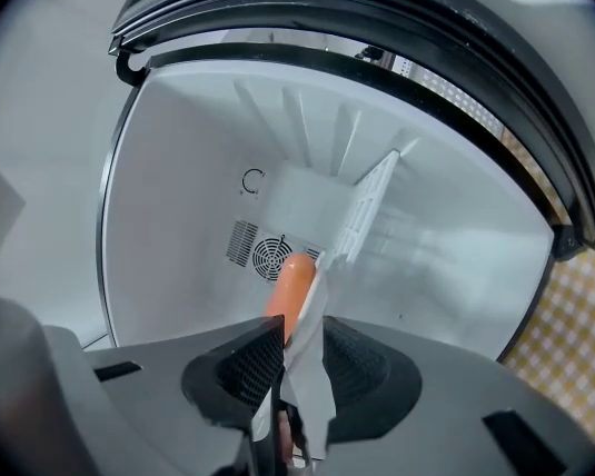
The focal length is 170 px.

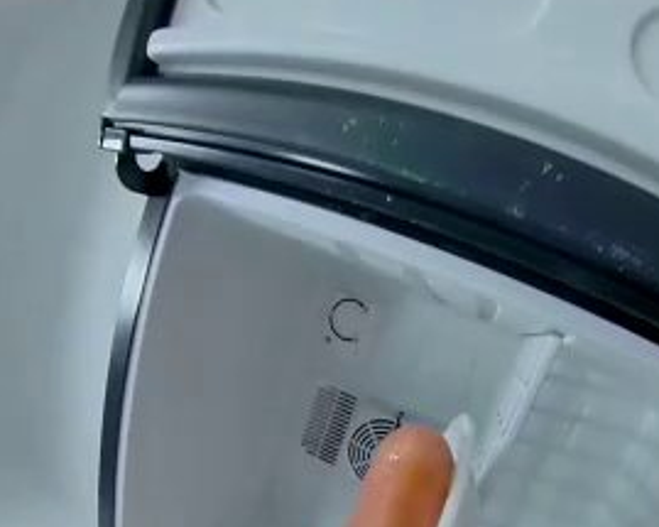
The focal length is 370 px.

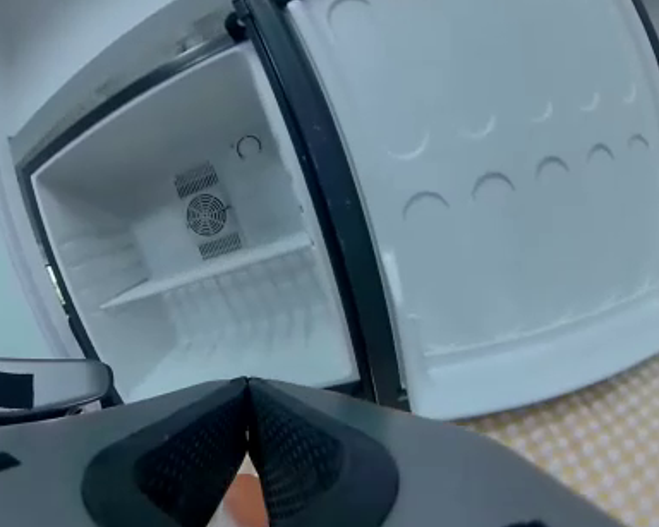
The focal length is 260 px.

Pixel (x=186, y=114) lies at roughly 11.4 in from the camera.
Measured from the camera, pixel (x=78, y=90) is 32.6 in away.
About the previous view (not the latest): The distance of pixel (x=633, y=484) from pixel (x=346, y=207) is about 13.8 in.
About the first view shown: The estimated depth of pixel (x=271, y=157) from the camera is 10.8 in.
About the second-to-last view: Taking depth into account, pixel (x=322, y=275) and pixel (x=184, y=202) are 7.1 in apart.
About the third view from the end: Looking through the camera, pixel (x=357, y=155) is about 5.7 in away.
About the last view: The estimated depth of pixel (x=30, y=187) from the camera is 8.3 in.
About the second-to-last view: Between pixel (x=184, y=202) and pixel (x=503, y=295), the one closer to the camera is pixel (x=503, y=295).
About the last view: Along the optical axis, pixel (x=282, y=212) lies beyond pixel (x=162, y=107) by 8.4 in.
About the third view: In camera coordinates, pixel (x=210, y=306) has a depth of 19.4 in.
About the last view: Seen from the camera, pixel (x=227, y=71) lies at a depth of 9.5 in.
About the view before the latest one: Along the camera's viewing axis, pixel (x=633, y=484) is 8.9 in out.
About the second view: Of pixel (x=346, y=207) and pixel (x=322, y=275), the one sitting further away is pixel (x=322, y=275).
